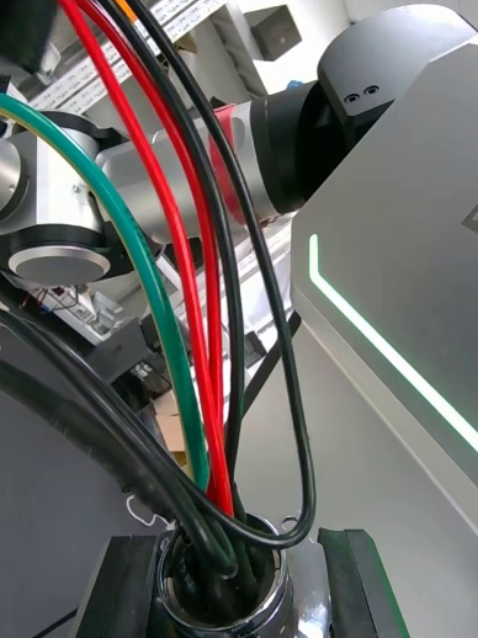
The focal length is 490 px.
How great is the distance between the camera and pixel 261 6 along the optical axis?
8.579 ft

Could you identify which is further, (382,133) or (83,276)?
(83,276)

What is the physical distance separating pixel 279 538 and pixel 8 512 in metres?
1.922

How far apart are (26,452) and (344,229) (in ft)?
6.950

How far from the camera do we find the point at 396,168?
20.5cm

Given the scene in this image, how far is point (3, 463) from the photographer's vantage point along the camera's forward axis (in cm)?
184.9

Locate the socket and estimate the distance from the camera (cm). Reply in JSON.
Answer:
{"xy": [222, 589], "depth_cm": 8.9}

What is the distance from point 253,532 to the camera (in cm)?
9.3

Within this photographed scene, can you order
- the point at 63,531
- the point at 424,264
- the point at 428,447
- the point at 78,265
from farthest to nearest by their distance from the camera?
the point at 63,531 → the point at 78,265 → the point at 424,264 → the point at 428,447

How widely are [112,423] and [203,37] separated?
301.8 centimetres

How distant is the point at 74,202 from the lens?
353 mm

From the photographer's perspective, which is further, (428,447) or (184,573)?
(428,447)

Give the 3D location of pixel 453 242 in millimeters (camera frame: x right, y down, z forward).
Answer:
(73, -26, 163)

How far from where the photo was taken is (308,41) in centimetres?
282.5

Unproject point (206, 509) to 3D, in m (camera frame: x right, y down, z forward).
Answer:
(-0.006, 0.036, 0.090)

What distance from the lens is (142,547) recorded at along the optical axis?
0.337 ft

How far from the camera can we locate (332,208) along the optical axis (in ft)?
0.750

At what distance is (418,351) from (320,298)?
6.0 cm
